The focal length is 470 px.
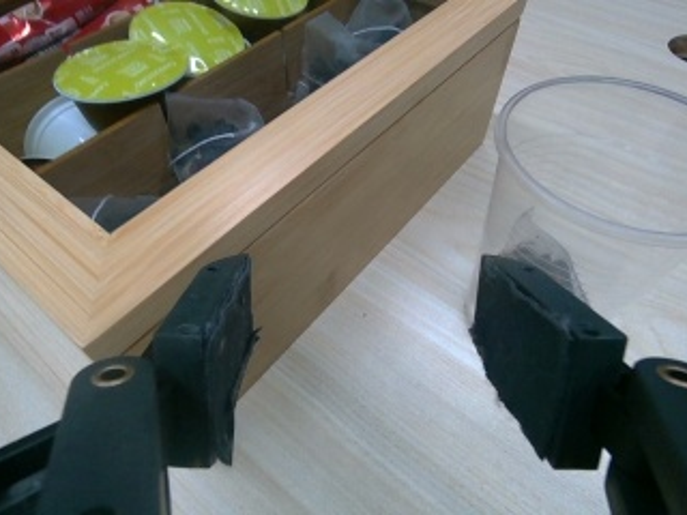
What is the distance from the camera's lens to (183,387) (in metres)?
0.07

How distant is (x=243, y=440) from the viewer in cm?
17.3

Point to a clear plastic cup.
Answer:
(619, 202)

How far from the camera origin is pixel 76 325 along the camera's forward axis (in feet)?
0.34

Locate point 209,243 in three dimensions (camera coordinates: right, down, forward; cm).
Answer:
(-3.5, -0.4, 11.9)

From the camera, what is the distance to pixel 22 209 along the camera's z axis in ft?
0.41

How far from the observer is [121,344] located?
0.11 metres

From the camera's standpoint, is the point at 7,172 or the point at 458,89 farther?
the point at 458,89

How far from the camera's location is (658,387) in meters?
0.06

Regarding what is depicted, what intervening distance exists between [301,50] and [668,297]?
20.6cm

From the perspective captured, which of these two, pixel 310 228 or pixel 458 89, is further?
pixel 458 89

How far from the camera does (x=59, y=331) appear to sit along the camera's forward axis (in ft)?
0.65

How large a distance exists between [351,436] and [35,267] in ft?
0.39

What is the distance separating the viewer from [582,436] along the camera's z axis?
7.4 cm

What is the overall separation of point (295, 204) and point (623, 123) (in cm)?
11.5

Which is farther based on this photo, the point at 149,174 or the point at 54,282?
the point at 149,174

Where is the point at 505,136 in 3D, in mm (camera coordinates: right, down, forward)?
(46, -34, 134)
